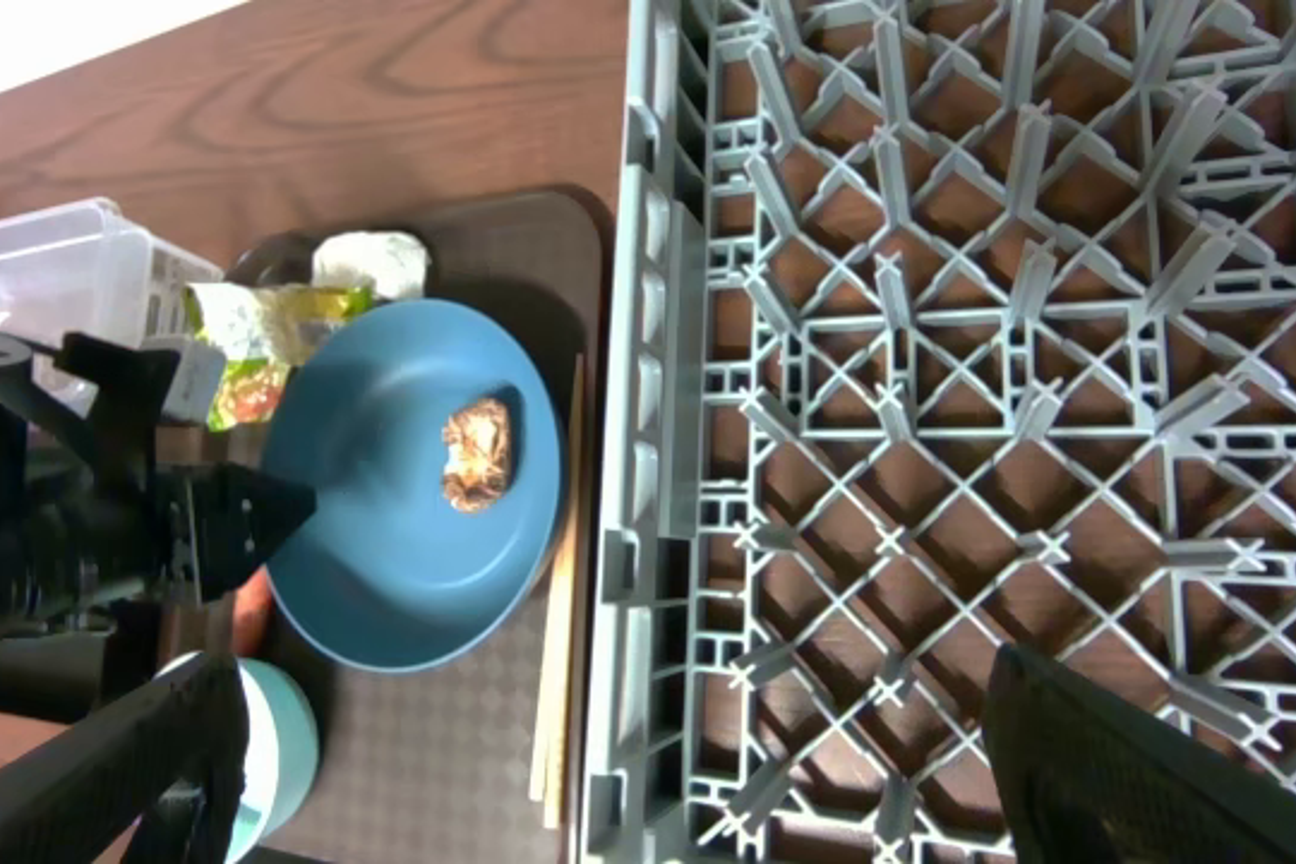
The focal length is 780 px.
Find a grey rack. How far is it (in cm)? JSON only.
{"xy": [1294, 226], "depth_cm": 31.6}
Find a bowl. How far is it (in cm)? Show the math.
Position in the image: (399, 574)
Endpoints: (402, 304), (425, 665)
Size in pixels = √((425 − 402)² + (665 − 304)²) = 362 px
Physical size ≈ 20.0 cm
Depth = focal length × physical size ÷ size in pixels = 780 × 20.0 ÷ 362 = 43.1 cm
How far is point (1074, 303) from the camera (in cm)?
34.2
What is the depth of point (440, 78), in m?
0.530
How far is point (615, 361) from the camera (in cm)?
32.6
